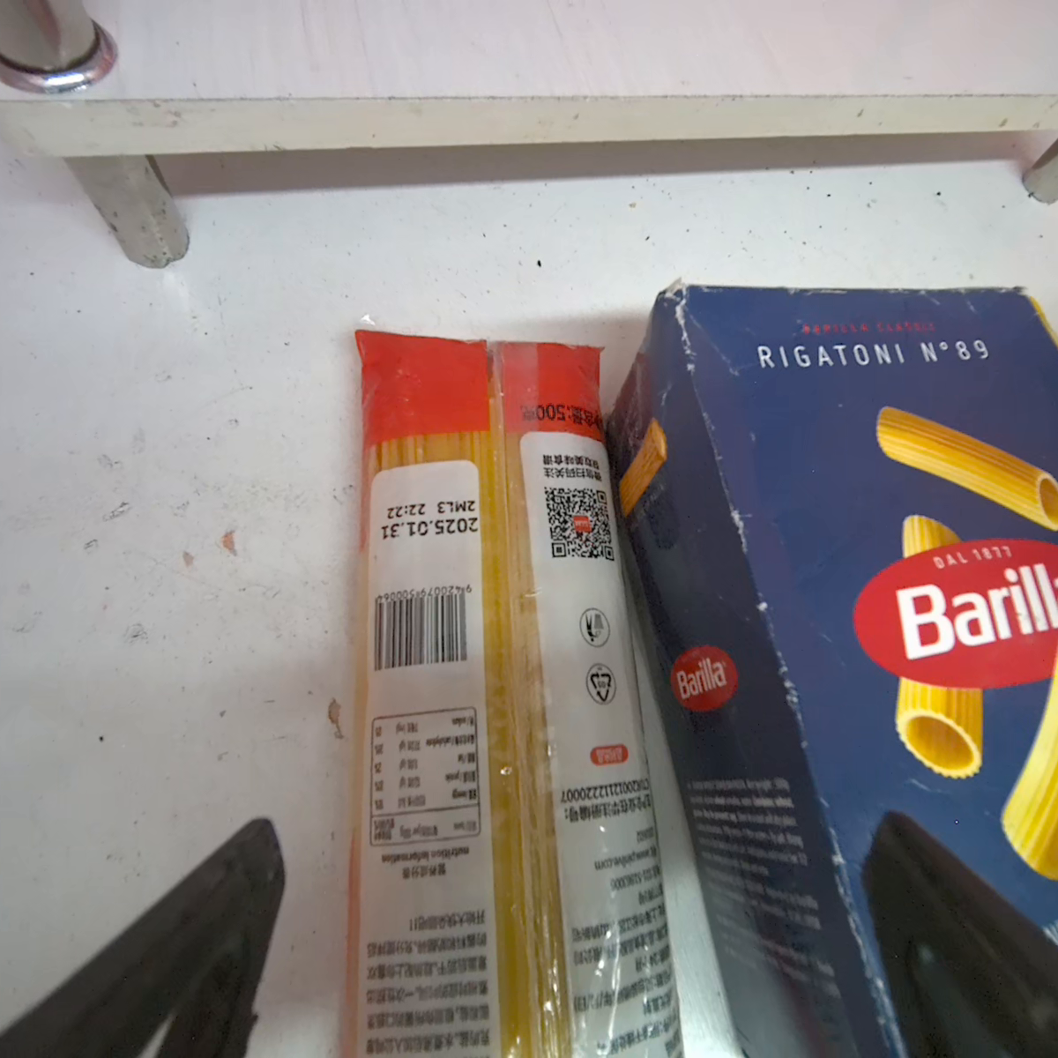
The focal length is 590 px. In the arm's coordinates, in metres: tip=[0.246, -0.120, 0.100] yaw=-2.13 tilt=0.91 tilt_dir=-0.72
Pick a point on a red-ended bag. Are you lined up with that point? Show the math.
Red-ended bag: pixel (497, 642)
Going straight down, the gripper lands at: (517, 843)
Error right in the picture ≈ -0.007 m
Error up in the picture ≈ 0.047 m
Picture right, in the arm's axes = (cos(yaw), sin(yaw)) = (cos(-2.13), sin(-2.13)) = (-0.531, -0.848)
Picture up, in the arm's axes = (-sin(yaw), cos(yaw)) = (0.848, -0.531)
Move = error right × picture right + error up × picture up = -0.007 × (-0.531, -0.848) + 0.047 × (0.848, -0.531) = (0.044, -0.019) m
Goal = tip + move = (0.246, -0.120) + (0.044, -0.019) = (0.290, -0.139) m
Distance to move = √(0.044² + (-0.019)²) = 0.048 m
Lined up (within 0.02 m)? 0.048 ≥ 0.02, so no
